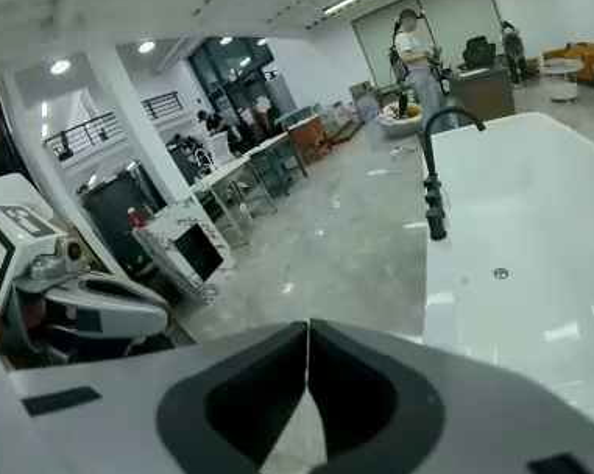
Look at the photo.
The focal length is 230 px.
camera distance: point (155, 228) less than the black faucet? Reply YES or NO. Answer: NO
